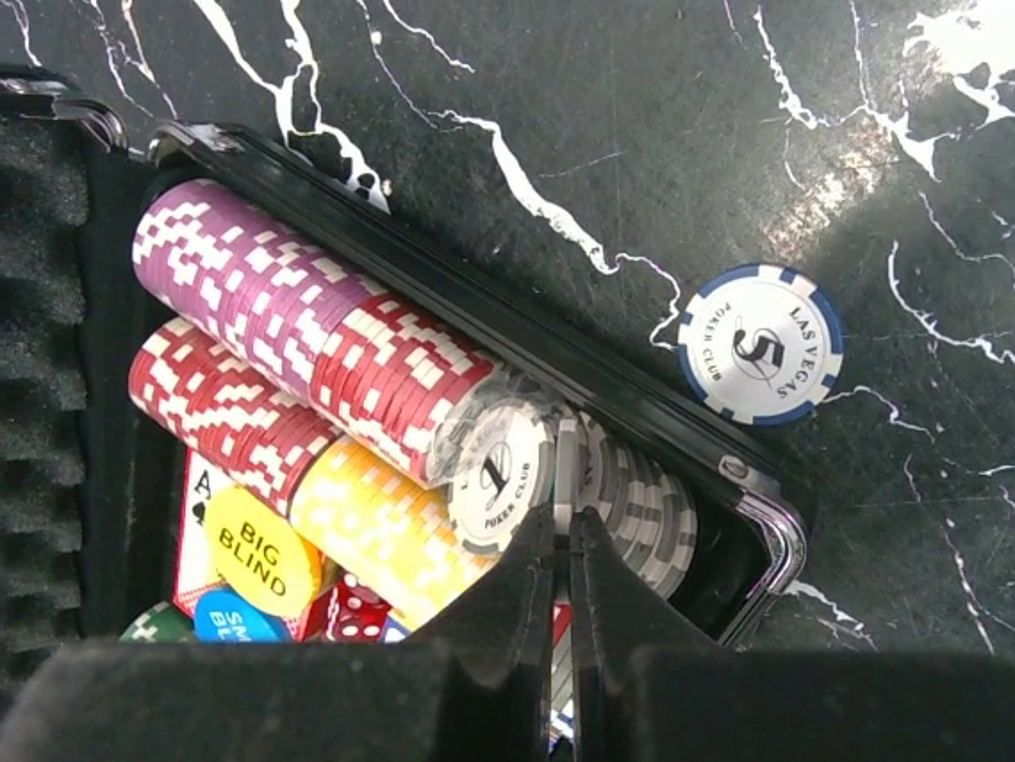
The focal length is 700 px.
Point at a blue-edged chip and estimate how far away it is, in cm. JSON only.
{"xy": [759, 334], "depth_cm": 17.0}
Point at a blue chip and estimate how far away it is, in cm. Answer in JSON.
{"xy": [223, 616], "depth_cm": 26.5}
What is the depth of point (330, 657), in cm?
3.4
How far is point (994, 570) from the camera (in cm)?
16.7
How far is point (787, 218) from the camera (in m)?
0.160
